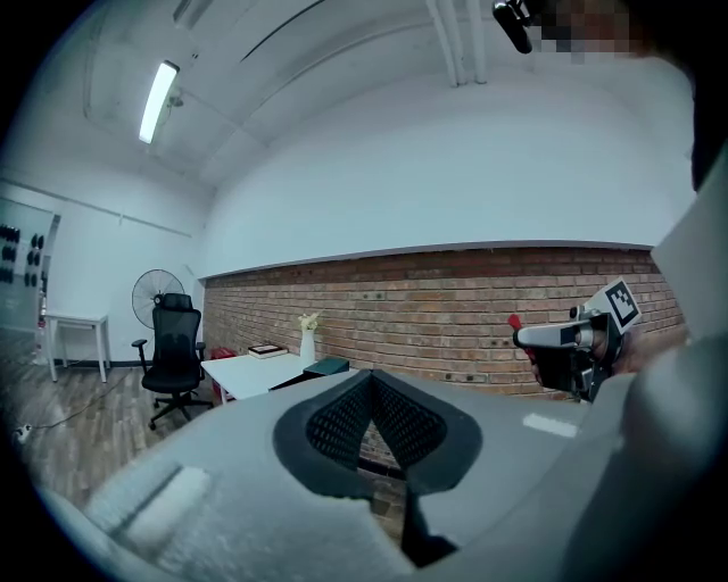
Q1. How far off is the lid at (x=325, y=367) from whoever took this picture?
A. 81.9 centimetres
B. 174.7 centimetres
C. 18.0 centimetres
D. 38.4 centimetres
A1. A

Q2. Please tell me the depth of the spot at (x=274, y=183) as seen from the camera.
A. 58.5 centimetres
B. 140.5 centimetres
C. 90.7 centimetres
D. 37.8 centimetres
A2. B

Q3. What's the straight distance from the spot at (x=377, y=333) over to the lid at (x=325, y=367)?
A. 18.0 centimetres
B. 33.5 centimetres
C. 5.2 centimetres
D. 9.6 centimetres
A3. B

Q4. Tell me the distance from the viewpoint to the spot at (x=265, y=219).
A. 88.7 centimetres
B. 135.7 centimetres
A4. B

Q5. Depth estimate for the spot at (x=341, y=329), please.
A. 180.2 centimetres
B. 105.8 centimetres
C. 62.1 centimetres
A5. B

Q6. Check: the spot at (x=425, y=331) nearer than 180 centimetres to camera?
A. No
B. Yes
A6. B

